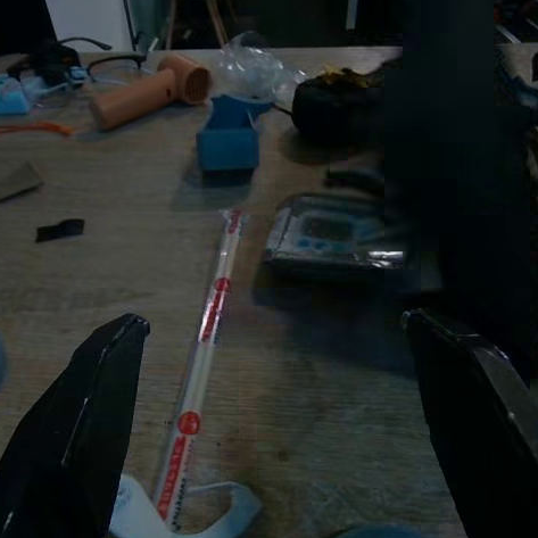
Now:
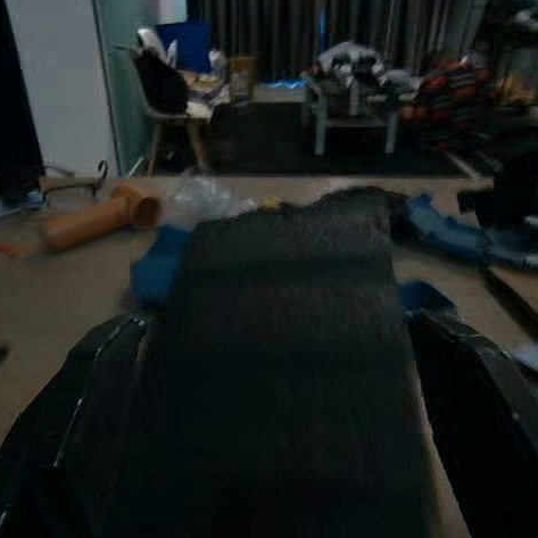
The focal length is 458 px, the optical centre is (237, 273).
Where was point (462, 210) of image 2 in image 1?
[536, 78]
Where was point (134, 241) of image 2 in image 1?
[185, 117]
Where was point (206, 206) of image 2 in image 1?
[261, 76]
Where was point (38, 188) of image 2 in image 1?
[78, 62]
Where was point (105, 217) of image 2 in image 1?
[155, 91]
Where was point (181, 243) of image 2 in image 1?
[240, 115]
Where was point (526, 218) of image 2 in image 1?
out of view
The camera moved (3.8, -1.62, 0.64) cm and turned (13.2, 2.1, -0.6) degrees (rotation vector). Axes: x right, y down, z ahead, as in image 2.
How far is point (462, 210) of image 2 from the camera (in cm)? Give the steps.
Same point in image 1: (536, 78)
Lens distortion: too large to triangulate
Depth by eye ≈ 45.1 cm
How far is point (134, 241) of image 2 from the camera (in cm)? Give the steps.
Same point in image 1: (185, 117)
Lens distortion: small
Without the rotation = (185, 117) rotated by (-13.2, -2.1, 0.6) degrees = (172, 227)
Parallax in x = 172 − 134 = 38 px
Pixels from centre = 172 − 237 = -65 px
Depth = (focal length × move right − pixels from centre × move ahead) ÷ parallax = (458 × 3.8 − (-65) × 0.64) ÷ 38 = (1740.4 − (-41.6)) ÷ 38 = 1782 ÷ 38 = 46.9 cm
